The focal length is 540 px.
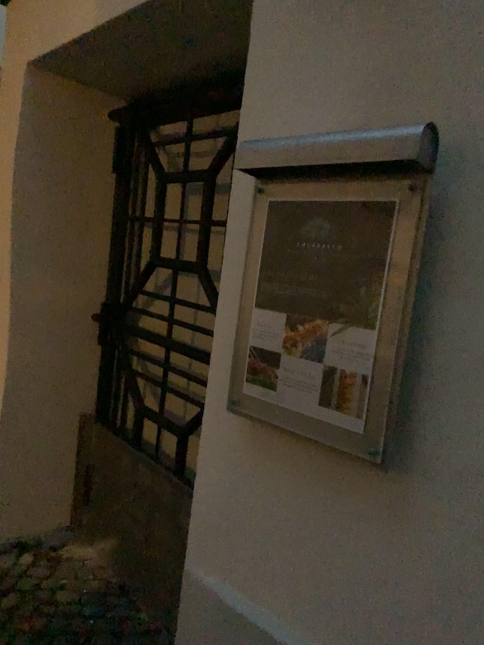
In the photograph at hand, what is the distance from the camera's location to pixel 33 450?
2.48 meters

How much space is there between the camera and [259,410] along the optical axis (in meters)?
1.13

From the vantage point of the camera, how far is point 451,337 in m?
0.91

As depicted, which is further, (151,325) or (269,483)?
(151,325)

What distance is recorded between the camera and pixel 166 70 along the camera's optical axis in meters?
2.05

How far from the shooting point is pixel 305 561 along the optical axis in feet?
3.62

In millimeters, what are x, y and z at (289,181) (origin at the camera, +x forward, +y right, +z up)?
(1084, 99, 272)

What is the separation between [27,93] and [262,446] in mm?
1892

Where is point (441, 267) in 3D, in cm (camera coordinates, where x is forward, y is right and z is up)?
(92, 34, 8)

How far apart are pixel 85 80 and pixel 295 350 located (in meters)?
1.82

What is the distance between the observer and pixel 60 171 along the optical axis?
2.37 m

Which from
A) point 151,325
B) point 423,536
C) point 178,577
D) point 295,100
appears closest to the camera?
point 423,536

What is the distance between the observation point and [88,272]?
8.25 ft

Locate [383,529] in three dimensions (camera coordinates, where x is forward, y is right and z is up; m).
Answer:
(0.99, 0.26, -0.39)

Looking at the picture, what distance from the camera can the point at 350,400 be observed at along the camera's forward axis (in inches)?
38.5

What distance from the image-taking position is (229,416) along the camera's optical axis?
124cm

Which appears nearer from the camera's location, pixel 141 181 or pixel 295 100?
pixel 295 100

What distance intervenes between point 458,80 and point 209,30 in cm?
104

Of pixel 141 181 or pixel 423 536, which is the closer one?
pixel 423 536

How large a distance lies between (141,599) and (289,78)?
1927mm

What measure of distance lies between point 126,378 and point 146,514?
65cm

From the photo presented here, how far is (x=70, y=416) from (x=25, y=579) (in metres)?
0.71

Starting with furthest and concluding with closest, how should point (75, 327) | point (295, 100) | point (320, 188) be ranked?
point (75, 327), point (295, 100), point (320, 188)
